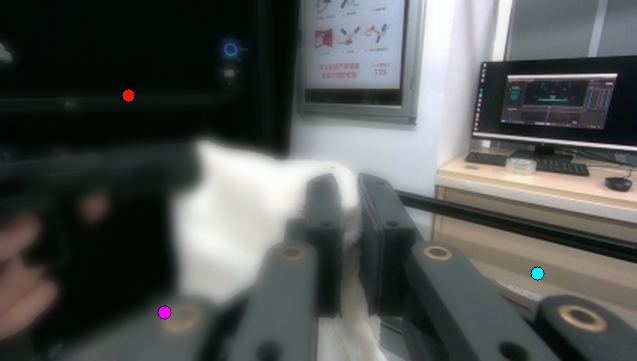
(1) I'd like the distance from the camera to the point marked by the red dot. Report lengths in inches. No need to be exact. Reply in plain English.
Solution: Roughly 46 inches from the viewpoint.
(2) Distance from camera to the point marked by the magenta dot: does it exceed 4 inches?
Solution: No.
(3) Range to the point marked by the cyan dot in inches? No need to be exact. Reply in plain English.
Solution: Depth: 47 inches.
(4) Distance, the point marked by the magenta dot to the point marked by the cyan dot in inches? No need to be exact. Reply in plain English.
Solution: About 58 inches.
